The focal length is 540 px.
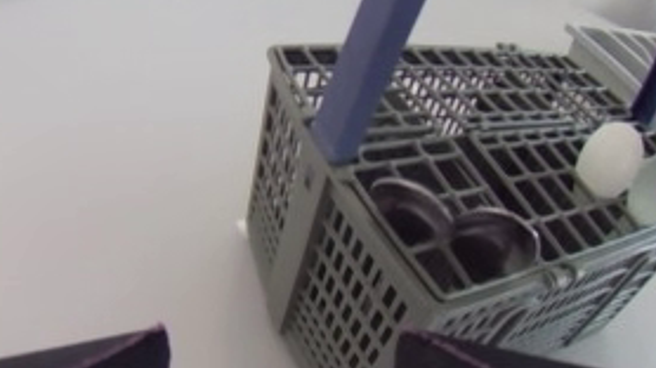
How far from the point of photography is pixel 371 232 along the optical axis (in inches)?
6.83

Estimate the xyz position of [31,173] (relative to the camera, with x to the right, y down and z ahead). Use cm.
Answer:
(-18.9, -0.8, 30.6)

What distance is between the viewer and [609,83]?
0.565m

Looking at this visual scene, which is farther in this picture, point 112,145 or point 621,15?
point 621,15

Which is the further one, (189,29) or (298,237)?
(189,29)

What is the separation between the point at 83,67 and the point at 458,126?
1.048 feet

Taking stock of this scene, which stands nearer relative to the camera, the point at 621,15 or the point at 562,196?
the point at 562,196

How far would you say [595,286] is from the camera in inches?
8.51

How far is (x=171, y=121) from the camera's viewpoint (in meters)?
0.373

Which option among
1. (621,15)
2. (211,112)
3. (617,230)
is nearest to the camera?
(617,230)

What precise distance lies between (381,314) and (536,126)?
12.6 cm

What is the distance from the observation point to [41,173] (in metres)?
0.308

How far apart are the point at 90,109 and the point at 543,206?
0.313 m

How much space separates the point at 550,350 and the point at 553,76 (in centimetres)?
15.8

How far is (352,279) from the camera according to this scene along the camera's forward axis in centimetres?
19.2

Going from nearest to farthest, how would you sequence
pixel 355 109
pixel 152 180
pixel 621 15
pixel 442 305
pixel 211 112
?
1. pixel 442 305
2. pixel 355 109
3. pixel 152 180
4. pixel 211 112
5. pixel 621 15

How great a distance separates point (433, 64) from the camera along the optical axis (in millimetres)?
268

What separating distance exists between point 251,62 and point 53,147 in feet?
0.636

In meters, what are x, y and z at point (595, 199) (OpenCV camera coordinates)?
(0.118, 0.006, 0.214)

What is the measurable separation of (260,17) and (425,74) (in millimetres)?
320

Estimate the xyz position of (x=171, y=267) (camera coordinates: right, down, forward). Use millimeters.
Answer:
(-86, 46, 282)

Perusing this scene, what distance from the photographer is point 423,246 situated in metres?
0.172

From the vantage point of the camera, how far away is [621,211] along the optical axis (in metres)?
0.212
